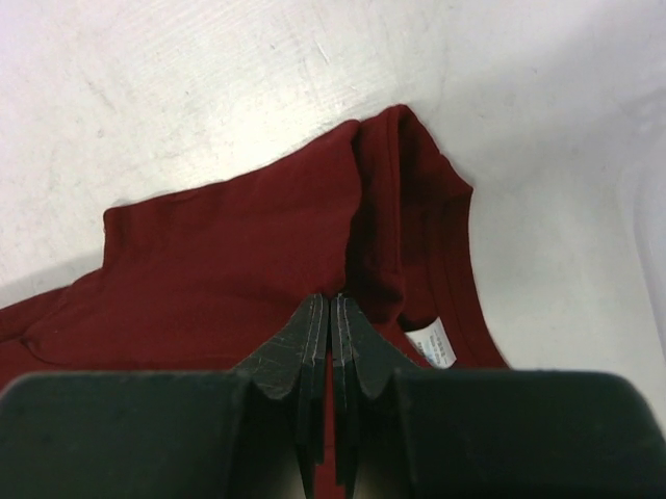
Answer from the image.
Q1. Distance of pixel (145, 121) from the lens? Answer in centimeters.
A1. 25.4 centimeters

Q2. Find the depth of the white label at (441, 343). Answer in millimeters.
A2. 249 millimeters

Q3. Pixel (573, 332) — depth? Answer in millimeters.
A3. 241 millimeters

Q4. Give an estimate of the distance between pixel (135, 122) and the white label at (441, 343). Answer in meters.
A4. 0.235 meters

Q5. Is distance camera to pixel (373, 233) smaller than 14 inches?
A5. yes

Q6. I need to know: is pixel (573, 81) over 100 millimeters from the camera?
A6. yes

